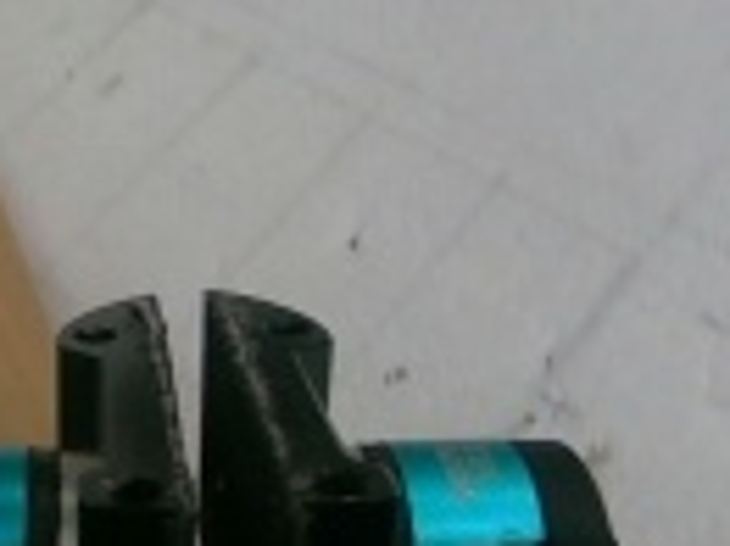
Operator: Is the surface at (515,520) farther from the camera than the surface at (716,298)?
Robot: no
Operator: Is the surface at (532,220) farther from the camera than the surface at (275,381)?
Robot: yes
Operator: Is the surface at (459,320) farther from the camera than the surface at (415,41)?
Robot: no
